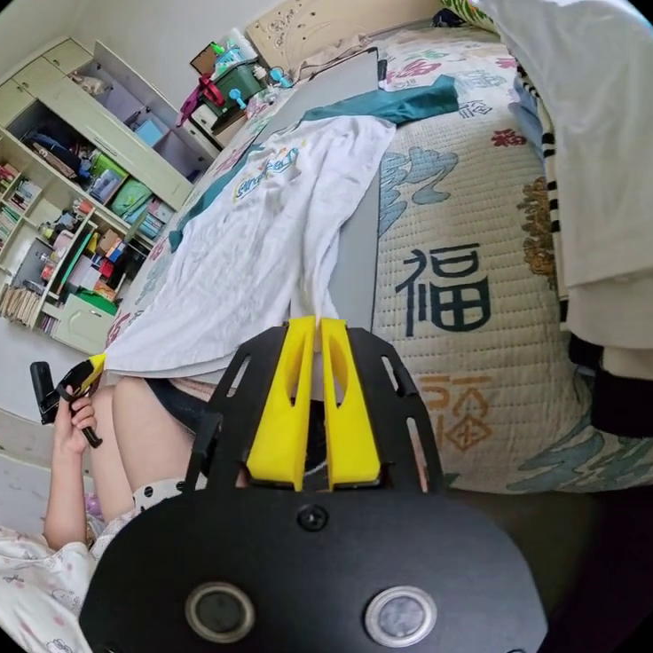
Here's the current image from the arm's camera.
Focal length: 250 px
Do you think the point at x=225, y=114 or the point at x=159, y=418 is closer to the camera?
the point at x=159, y=418

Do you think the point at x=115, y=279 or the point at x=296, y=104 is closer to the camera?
the point at x=296, y=104

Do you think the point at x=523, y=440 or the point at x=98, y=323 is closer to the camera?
the point at x=523, y=440

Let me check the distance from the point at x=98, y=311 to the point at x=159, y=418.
2.97m

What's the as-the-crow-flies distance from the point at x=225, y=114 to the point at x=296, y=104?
1.92m

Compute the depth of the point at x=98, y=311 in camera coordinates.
2.18m

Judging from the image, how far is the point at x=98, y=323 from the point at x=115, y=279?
0.79m

